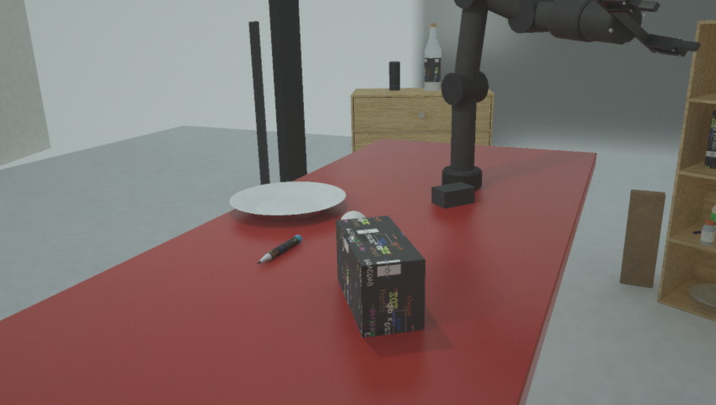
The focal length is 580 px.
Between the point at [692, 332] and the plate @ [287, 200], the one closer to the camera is the plate @ [287, 200].
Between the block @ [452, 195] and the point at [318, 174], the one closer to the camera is the block @ [452, 195].
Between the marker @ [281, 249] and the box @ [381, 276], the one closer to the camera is the box.
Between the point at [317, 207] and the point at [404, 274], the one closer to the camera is the point at [404, 274].
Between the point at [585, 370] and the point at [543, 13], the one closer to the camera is the point at [543, 13].
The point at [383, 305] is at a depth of 0.556 metres.
